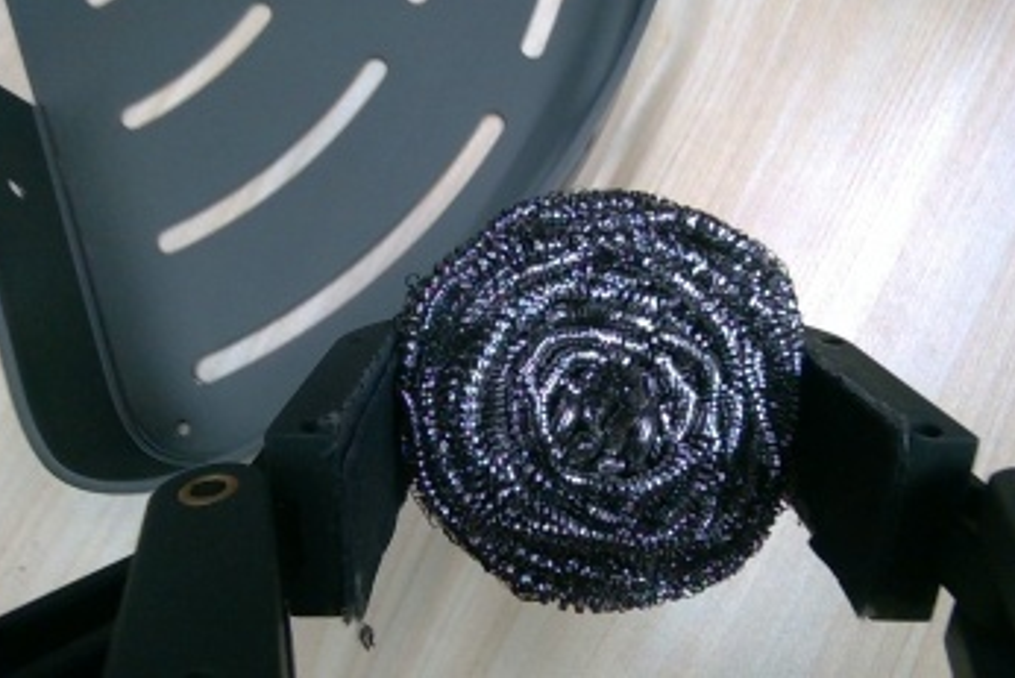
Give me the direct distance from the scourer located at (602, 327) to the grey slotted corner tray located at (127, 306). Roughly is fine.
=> 17 cm
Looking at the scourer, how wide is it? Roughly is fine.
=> 5 cm
